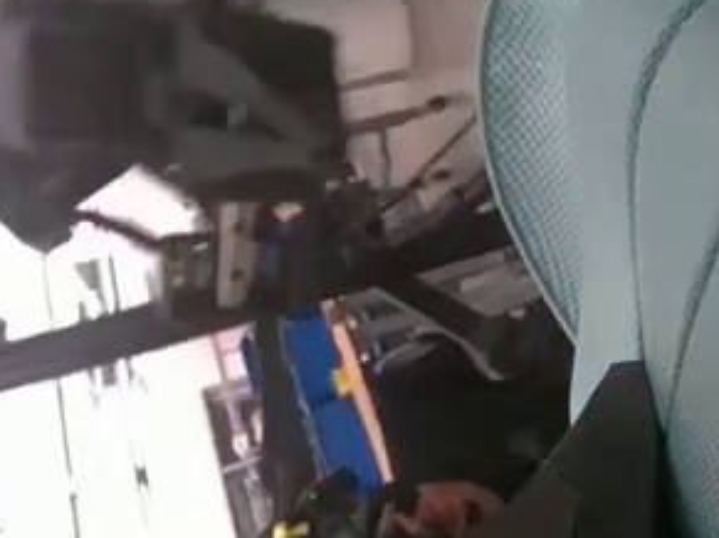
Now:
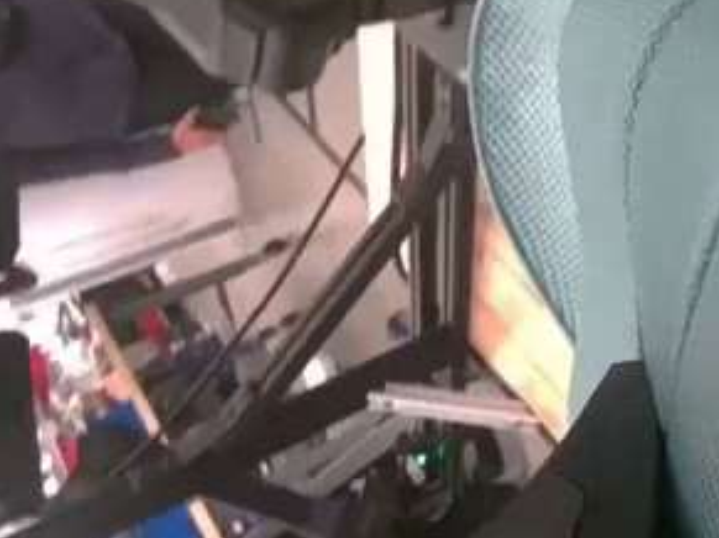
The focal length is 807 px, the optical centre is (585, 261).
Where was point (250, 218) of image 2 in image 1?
[417, 72]
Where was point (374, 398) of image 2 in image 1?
hidden
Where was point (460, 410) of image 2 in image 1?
hidden
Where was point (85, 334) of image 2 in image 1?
hidden
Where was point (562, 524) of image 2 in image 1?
on the gripper
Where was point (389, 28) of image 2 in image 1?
out of view
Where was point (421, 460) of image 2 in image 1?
hidden
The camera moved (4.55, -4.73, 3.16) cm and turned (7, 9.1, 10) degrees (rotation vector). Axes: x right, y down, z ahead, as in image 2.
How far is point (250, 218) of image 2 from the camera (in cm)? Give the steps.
In image 1: (417, 72)
Lens distortion: small
Without the rotation = (417, 72) rotated by (-7, -9.1, -10) degrees = (259, 211)
Disparity in x = 259 - 250 = 9 px, too small to triangulate
Depth ≈ 436.1 cm
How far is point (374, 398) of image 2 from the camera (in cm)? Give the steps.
In image 1: hidden, so can't triangulate
Depth ≈ 70.4 cm
